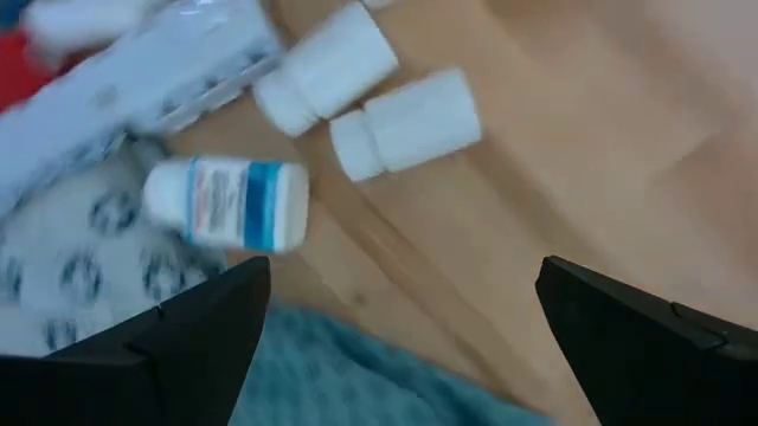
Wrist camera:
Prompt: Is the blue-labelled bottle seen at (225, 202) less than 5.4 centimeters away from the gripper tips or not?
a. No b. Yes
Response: a

